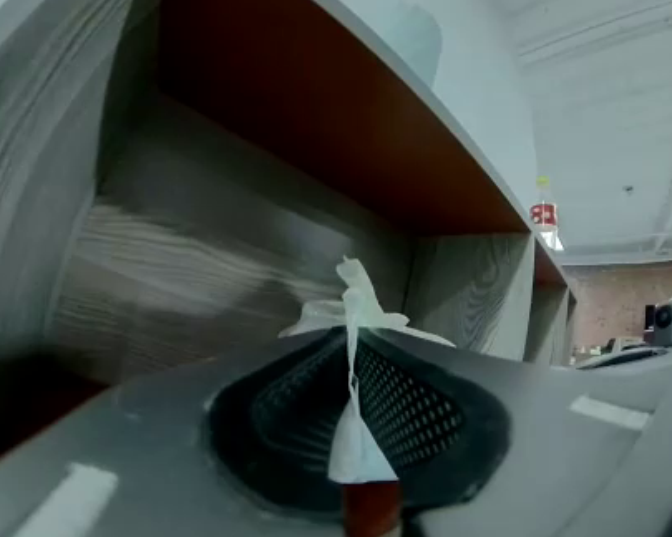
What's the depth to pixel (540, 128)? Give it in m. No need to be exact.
approximately 1.59 m
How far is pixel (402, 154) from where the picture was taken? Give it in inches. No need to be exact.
approximately 5 in
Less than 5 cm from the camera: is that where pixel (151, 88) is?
no
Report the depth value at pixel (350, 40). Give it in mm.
approximately 68 mm
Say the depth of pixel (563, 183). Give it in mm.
approximately 2174 mm
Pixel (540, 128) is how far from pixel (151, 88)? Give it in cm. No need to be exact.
approximately 267 cm
